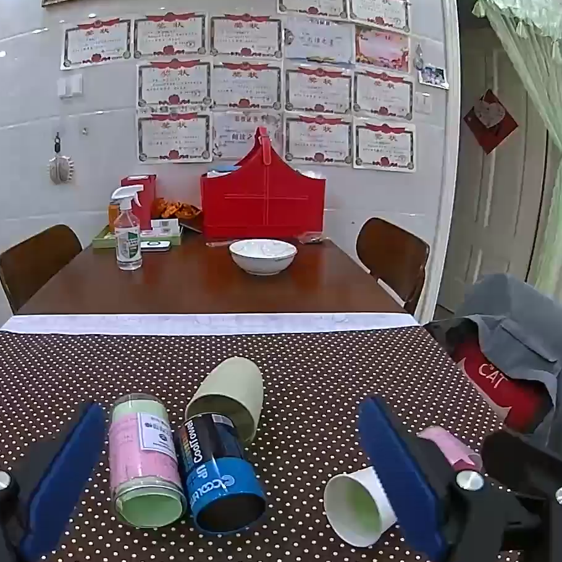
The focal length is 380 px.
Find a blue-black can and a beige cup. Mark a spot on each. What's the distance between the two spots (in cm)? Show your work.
Blue-black can: pixel (225, 494), depth ≈ 27.8 cm
Beige cup: pixel (232, 391), depth ≈ 38.6 cm
Offset in the image plane ≈ 6.2 cm
Depth offset = 38.6 - 27.8 = 10.8 cm
Straight-line distance = √(offset in the image plane² + depth offset²) = √(6.2² + 10.8²) = 12.5 cm
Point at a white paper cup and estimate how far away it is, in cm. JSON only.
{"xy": [359, 511], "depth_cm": 30.2}
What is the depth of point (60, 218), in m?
1.38
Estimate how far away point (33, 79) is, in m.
1.15
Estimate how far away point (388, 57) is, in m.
1.17
